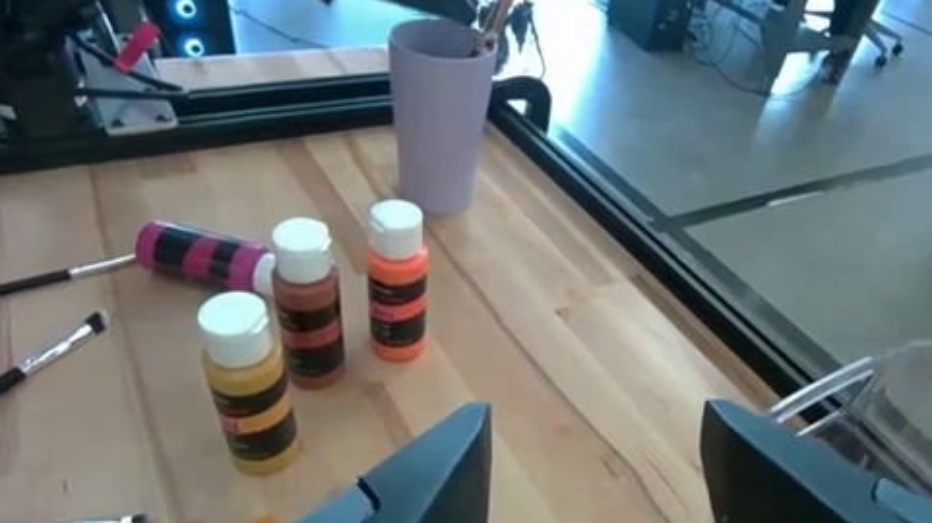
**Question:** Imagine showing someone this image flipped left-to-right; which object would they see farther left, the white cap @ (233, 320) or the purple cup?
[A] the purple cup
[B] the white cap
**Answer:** A

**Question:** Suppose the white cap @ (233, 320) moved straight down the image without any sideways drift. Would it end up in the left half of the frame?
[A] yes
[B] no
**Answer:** A

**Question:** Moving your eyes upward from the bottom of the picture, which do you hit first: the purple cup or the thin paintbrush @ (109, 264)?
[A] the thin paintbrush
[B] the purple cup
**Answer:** A

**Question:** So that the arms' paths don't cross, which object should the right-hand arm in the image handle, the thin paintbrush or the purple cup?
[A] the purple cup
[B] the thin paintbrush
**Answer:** A

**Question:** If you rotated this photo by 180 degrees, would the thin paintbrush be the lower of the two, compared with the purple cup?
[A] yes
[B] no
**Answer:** B

